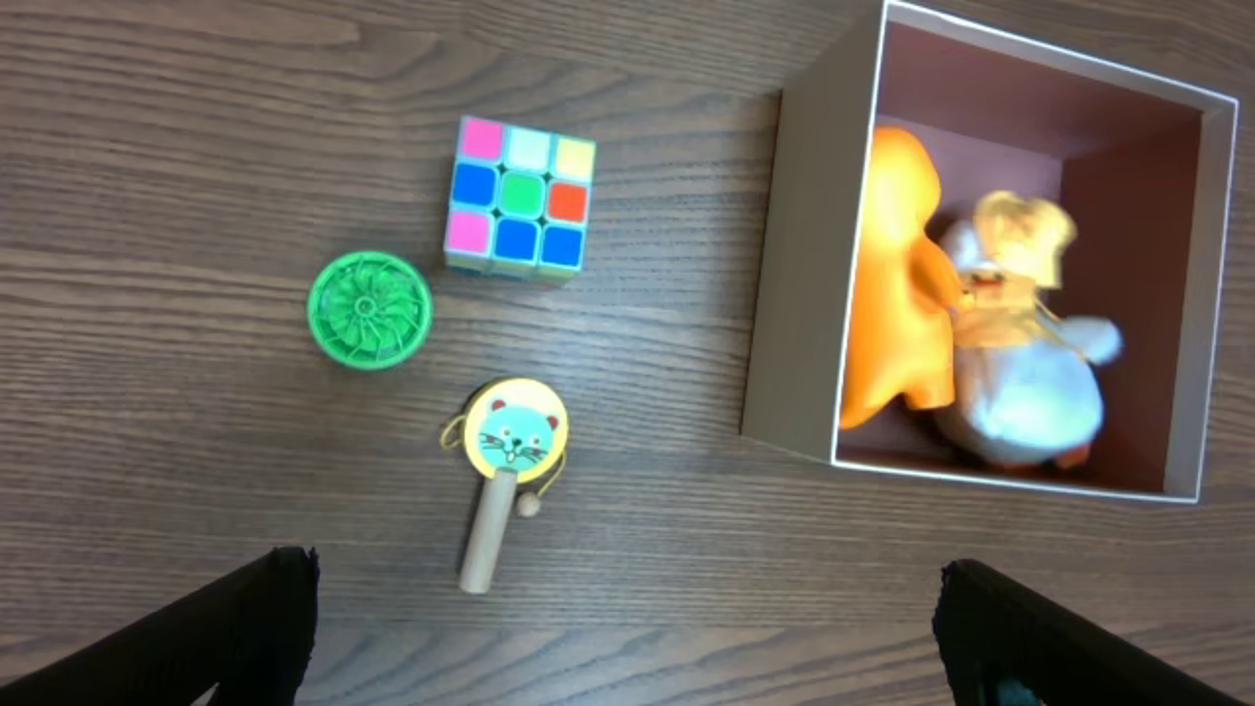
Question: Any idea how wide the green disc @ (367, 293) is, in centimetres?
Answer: 5.0 centimetres.

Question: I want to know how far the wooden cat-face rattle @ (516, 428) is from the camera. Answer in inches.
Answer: 11.7 inches.

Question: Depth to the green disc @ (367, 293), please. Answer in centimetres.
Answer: 27.5 centimetres.

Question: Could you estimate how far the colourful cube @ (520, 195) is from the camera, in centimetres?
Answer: 25.7 centimetres.

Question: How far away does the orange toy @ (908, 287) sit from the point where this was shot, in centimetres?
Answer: 28.7 centimetres.

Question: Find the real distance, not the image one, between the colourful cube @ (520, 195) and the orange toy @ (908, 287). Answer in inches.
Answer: 6.9 inches.

